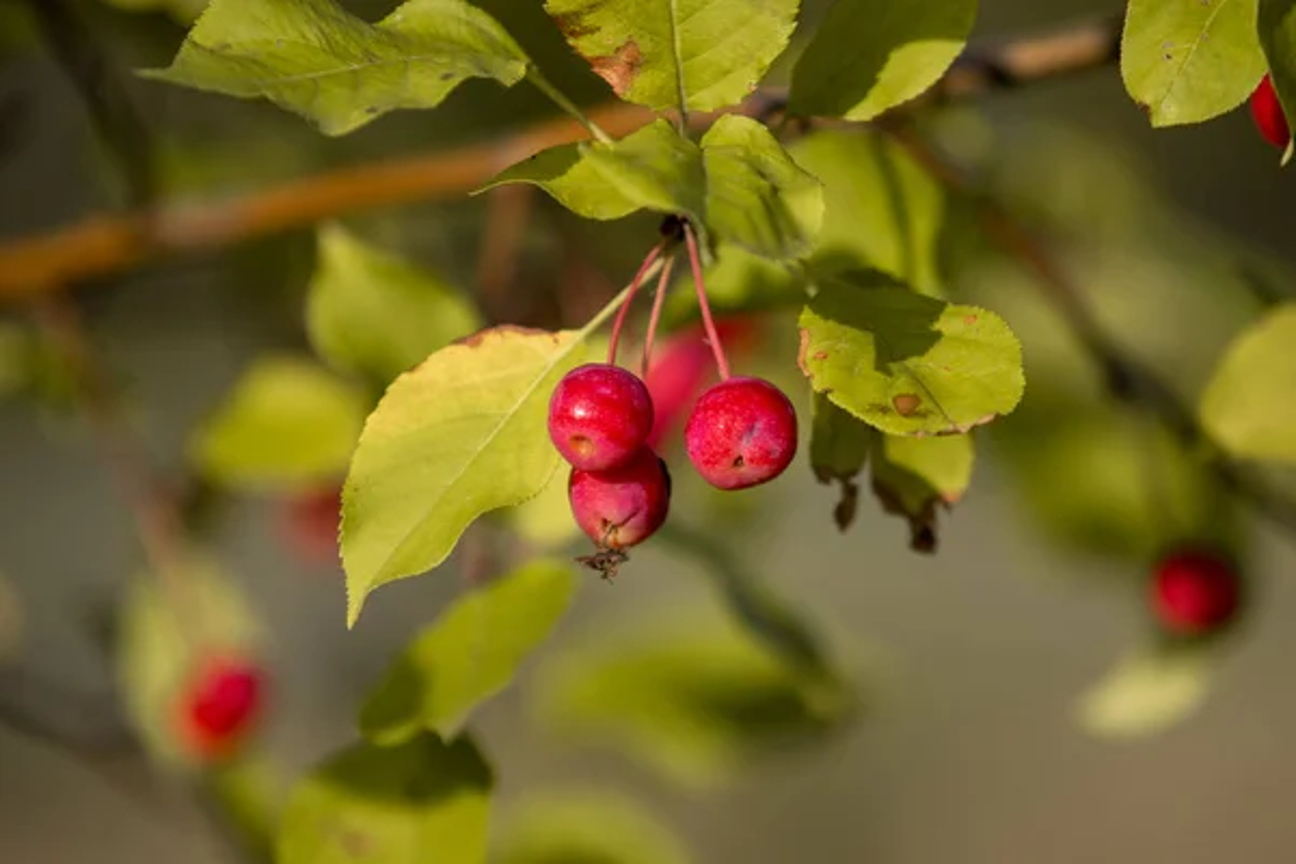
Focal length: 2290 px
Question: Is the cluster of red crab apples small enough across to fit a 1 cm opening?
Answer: nope

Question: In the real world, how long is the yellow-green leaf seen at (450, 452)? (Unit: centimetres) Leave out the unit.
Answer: 4.9

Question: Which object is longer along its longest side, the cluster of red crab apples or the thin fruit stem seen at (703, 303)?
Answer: cluster of red crab apples

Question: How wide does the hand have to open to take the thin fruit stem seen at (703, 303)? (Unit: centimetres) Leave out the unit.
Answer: 0.1

